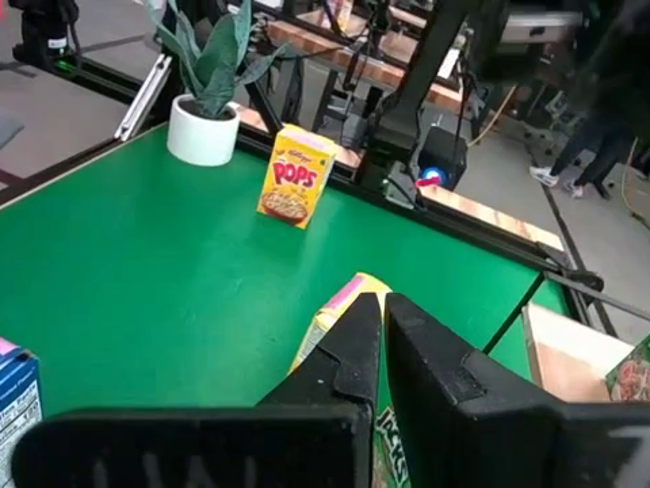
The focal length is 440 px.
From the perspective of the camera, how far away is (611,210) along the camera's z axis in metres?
3.965

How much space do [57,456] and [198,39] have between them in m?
0.713

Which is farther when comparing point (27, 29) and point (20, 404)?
point (27, 29)

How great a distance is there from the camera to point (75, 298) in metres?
0.419

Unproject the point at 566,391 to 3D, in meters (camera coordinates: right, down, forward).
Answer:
(0.168, 0.102, 0.296)

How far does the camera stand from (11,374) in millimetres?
229

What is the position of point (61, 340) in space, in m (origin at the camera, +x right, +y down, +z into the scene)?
(-0.222, 0.082, 0.382)

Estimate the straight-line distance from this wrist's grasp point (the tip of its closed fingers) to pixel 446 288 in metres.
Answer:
0.531

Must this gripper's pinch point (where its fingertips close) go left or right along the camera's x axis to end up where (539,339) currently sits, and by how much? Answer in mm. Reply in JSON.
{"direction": "right", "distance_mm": 151}

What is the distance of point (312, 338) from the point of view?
33.2 cm

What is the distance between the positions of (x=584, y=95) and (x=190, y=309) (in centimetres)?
38.6

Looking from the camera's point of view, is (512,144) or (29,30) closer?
(29,30)

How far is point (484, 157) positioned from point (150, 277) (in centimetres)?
402.6

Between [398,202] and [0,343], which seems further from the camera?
[398,202]

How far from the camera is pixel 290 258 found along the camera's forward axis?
0.564 meters

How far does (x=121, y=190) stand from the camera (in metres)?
0.571

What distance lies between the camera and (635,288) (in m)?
2.797

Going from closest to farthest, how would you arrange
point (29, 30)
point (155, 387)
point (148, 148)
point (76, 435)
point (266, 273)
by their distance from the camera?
point (76, 435) → point (155, 387) → point (266, 273) → point (148, 148) → point (29, 30)

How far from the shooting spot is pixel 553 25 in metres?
0.171

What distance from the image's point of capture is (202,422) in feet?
0.115

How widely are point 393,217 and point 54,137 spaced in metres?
2.001

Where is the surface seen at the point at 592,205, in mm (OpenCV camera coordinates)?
(2468, -357, 3904)

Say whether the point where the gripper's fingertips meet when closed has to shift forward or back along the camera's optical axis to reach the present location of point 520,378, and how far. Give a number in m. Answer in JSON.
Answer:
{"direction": "back", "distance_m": 0.044}

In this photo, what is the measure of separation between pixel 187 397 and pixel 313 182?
1.029 ft

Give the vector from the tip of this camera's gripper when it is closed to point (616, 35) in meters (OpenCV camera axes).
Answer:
(0.096, -0.097, 0.052)

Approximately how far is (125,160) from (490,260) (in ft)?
1.901

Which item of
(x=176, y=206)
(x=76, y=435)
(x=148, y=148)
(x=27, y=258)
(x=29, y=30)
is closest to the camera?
(x=76, y=435)
